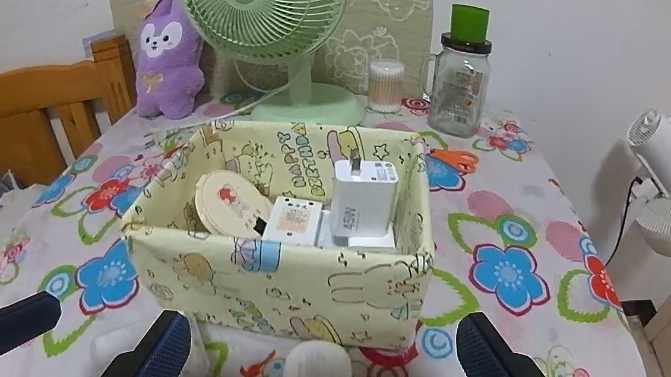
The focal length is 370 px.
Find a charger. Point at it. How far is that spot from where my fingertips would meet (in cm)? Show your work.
Where the fingertips would meet: pixel (325, 317), depth ≈ 12.9 cm
Charger: pixel (364, 201), depth ≈ 27.1 cm
Forward = object depth − fingertip depth = 27.1 − 12.9 = 14.2 cm
Right of the fingertips ≈ 3.0 cm
Down from the fingertips ≈ -4.8 cm
Total distance = √(forward² + right² + down²) = √(14.2² + 3.0² + (-4.8)²) = 15.3 cm
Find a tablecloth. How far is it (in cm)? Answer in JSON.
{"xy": [555, 332], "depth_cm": 24.8}
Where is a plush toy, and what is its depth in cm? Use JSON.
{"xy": [168, 59], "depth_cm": 51.3}
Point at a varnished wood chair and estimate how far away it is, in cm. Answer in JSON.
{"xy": [23, 119], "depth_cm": 67.0}
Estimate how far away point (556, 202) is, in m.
0.38
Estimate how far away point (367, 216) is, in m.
0.28
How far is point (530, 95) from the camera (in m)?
0.58
